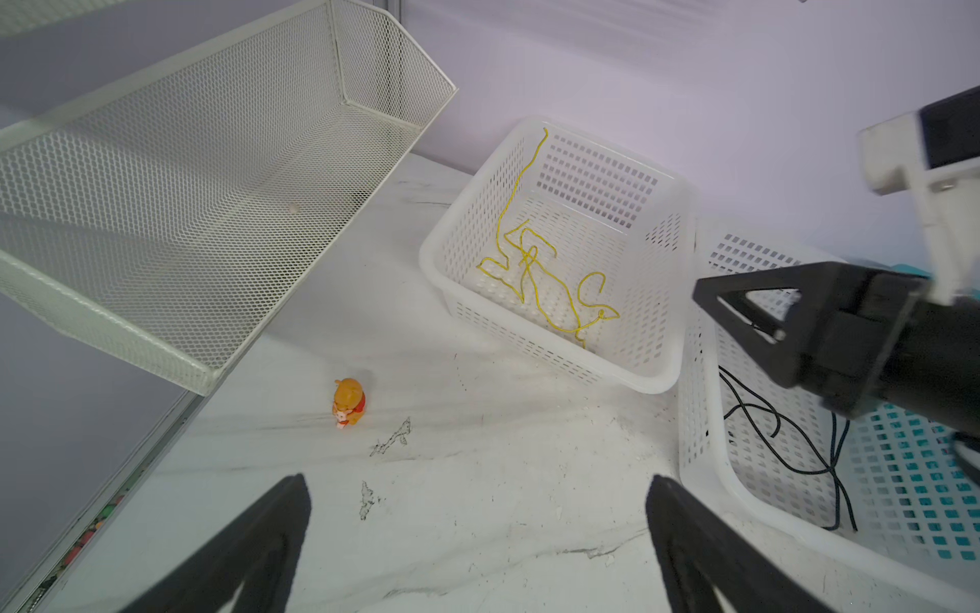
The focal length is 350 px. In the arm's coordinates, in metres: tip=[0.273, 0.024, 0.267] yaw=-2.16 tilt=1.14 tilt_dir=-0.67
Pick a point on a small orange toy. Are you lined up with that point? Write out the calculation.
Small orange toy: pixel (348, 399)
Where the gripper would land if it went straight down: (428, 564)
Error right in the picture ≈ -0.082 m
Error up in the picture ≈ 0.112 m
Picture right, in the arm's axes = (cos(yaw), sin(yaw)) = (cos(-2.16), sin(-2.16)) = (-0.556, -0.831)
Picture up, in the arm's axes = (-sin(yaw), cos(yaw)) = (0.831, -0.556)
Move = error right × picture right + error up × picture up = -0.082 × (-0.556, -0.831) + 0.112 × (0.831, -0.556) = (0.139, 0.006) m
Target = tip + move = (0.273, 0.024) + (0.139, 0.006) = (0.412, 0.030) m
Length of the move = √(0.139² + 0.006²) = 0.139 m
Lined up (within 0.02 m)? 0.139 ≥ 0.02, so no
